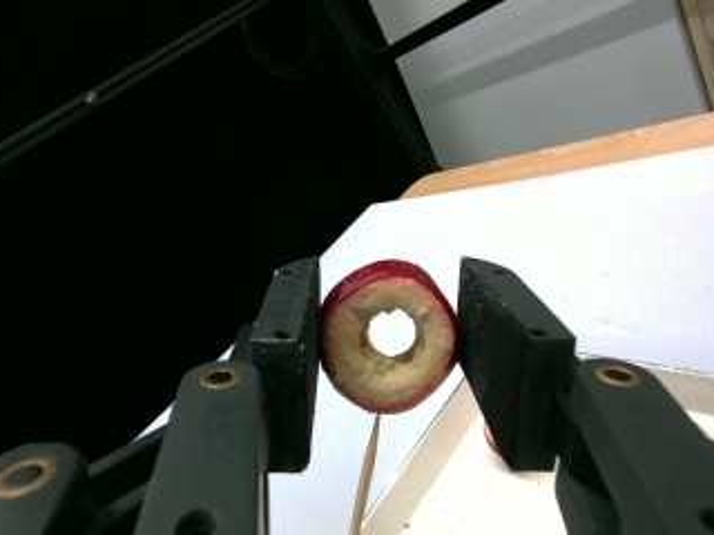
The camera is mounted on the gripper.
Using depth, how far is point column 561, row 290 from point column 467, row 440? Roughly is fine. Tell me briefly.
Just about 12 centimetres.
Depth to point column 311, row 59, please. Roughly is fine. Tell me briefly.
Roughly 150 centimetres.
Between point column 369, row 422 and point column 277, row 368, how far is it? Roughly is fine. Tell me briefly.
~26 centimetres
Tell me the distance between point column 387, row 422 and point column 311, row 59. Roughly is fine. Tell me briefly.
~142 centimetres
Looking at this photo, what's the depth of point column 369, row 422? Roughly is fine. Tell me briefly.
Roughly 31 centimetres from the viewpoint.
Can you tell how far point column 561, row 290 is from the camera? Roughly is fine. Tell me briefly.
The camera is 31 centimetres from point column 561, row 290.
